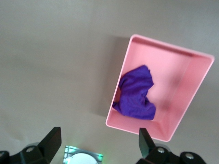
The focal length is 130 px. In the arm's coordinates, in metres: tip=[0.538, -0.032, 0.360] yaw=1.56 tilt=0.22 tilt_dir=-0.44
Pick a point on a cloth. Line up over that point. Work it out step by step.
Cloth: pixel (136, 94)
Where the gripper would land: (115, 68)
Gap right in the image ≈ 0.079 m
Gap up in the image ≈ -0.081 m
Image right, in the arm's axes = (cos(yaw), sin(yaw)) = (cos(1.56), sin(1.56)) = (0.011, 1.000)
Image up, in the arm's axes = (-sin(yaw), cos(yaw)) = (-1.000, 0.011)
Move = gap right × image right + gap up × image up = 0.079 × (0.011, 1.000) + (-0.081) × (-1.000, 0.011) = (0.082, 0.078) m
New position = tip + move = (0.538, -0.032) + (0.082, 0.078) = (0.620, 0.046) m
Distance to move = √(0.082² + 0.078²) = 0.113 m
Lined up before moving (within 0.02 m)? 0.113 ≥ 0.02, so no
